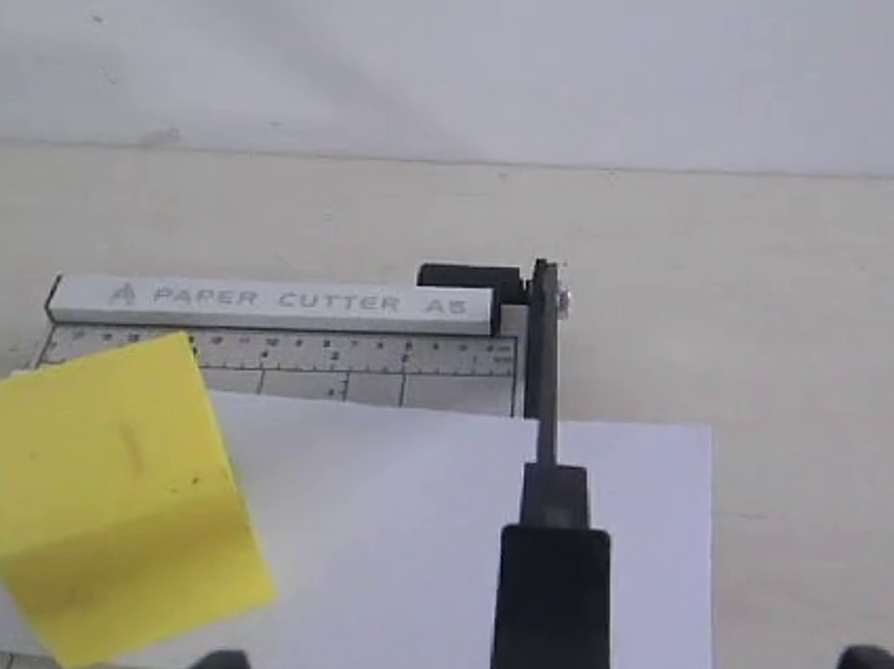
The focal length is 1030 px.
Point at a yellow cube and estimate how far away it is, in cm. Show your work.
Location: (120, 541)
Endpoints: (58, 367), (154, 641)
Size in pixels = sqrt((154 - 58)^2 + (641 - 367)^2) = 290 px
Actual size: about 8.2 cm
Depth = focal length * actual size / size in pixels = 1030 * 8.2 / 290 = 29.1 cm
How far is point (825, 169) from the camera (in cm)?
50.5
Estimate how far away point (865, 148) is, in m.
0.493
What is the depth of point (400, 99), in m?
0.490
